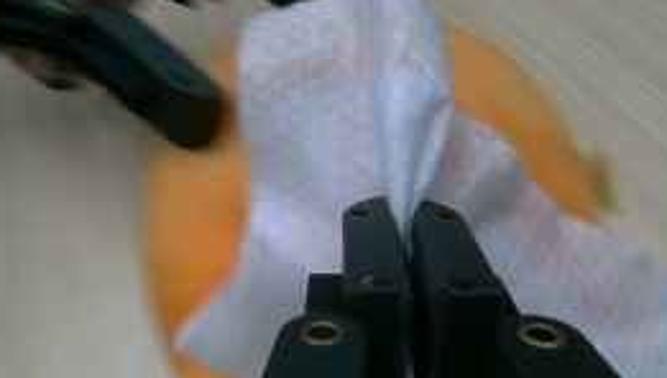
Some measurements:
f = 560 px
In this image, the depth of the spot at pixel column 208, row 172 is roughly 15 centimeters.
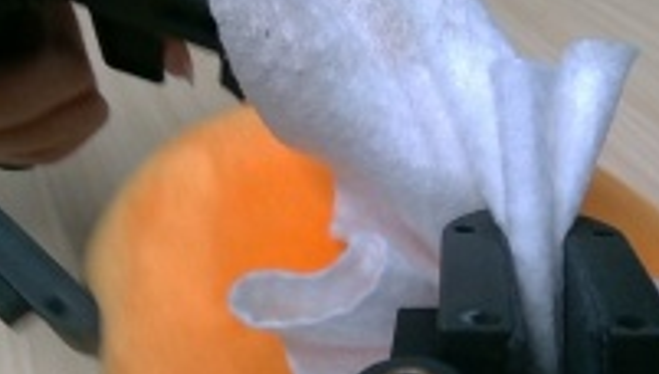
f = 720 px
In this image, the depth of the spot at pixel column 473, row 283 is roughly 8 centimeters.
